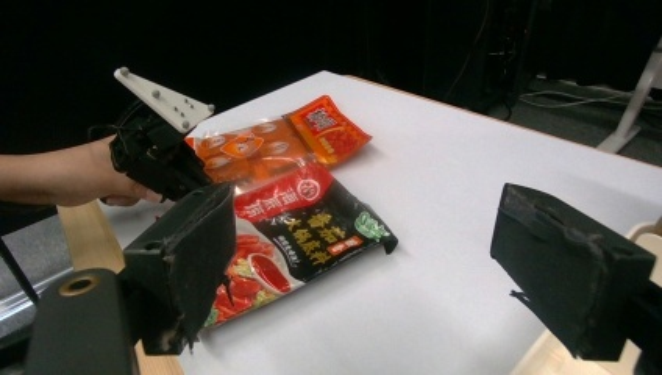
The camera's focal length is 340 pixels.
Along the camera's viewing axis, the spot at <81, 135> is 105.3 cm out.
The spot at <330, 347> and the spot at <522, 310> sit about 15.5 cm from each other.
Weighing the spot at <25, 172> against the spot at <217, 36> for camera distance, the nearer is the spot at <25, 172>.
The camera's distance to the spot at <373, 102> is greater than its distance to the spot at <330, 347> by 33.4 cm.
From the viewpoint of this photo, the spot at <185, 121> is 31.7 cm away.
